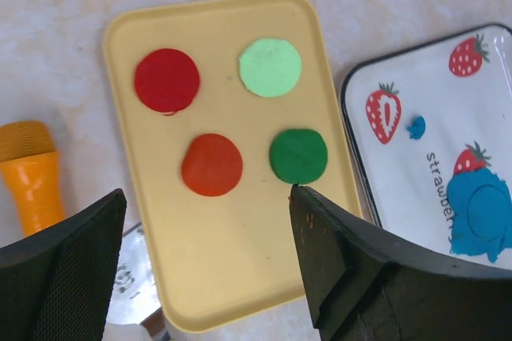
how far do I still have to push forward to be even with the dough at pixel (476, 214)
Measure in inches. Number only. 4.7
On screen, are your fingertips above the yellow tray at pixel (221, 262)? yes
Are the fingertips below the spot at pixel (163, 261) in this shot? no
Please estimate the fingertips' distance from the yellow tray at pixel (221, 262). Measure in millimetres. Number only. 207
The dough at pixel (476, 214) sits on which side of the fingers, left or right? right
